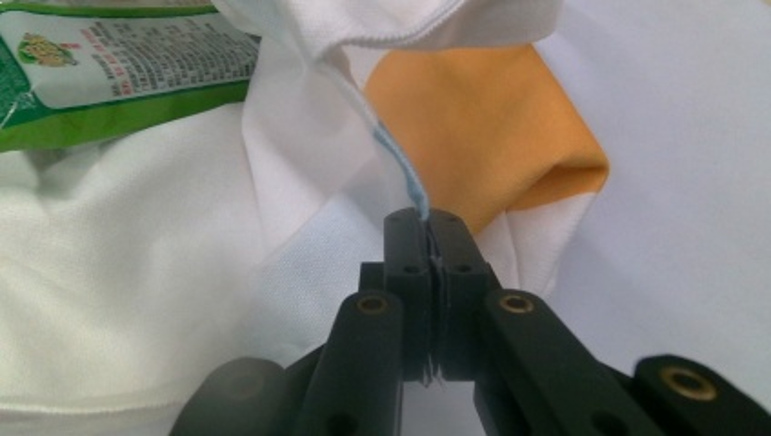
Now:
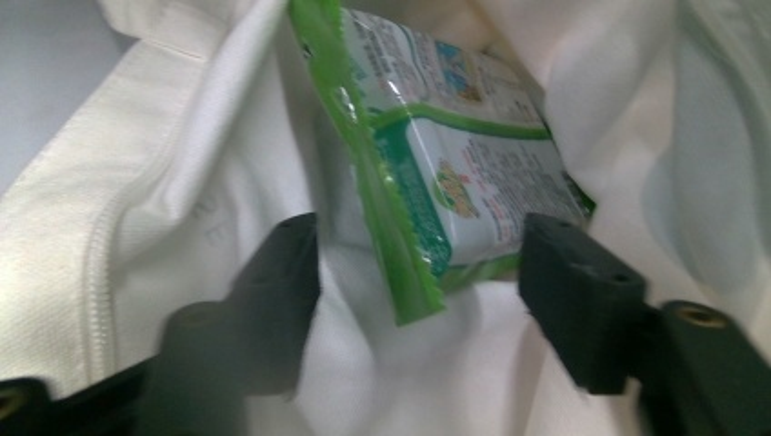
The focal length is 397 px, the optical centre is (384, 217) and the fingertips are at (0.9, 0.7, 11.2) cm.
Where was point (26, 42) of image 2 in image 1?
out of view
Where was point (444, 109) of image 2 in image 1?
[57, 5]
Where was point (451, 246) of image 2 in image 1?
[33, 87]
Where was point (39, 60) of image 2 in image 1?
out of view
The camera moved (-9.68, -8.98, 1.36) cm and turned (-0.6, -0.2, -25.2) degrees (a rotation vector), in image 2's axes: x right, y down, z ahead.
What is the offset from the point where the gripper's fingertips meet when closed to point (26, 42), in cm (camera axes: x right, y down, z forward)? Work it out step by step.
Match in image 1: out of view, so can't triangulate
Depth by eye ~ 19.5 cm
Right of the camera ~ -17.7 cm
Down from the camera ~ -8.7 cm
From the fingertips = (right, down, depth) - fingertips = (-17.7, -8.7, 19.5) - (0.9, 0.7, 11.2) = (-18.6, -9.4, 8.3) cm
Would closing now pinch that exact spot? no
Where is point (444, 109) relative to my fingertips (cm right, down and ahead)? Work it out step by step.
Match in image 1: (57, 5)
Lens distortion: small
With the camera's turn undone = (57, 5) rotated by (0.6, 0.2, 25.2) degrees = (180, -119)
Shift in x = 180 - 444 = -264 px
Pixels from centre = 180 - 384 = -204 px
Depth = (focal length * move right - pixels from centre * move ahead) / shift = (397 * (-9.68) - (-204) * 1.36) / (-264) = (-3842.96 - (-277.44)) / (-264) = -3565.52 / (-264) = 13.5 cm
Right of the camera = (x - centre x) * depth / focal length = (444 - 384) * 13.5 / 397 = 2.0 cm
Down from the camera = (y - centre y) * depth / focal length = (109 - 217) * 13.5 / 397 = -3.7 cm
From the fingertips = (right, down, depth) - fingertips = (2.0, -3.7, 13.5) - (0.9, 0.7, 11.2) = (1.1, -4.4, 2.3) cm
Would closing now pinch that exact spot? no
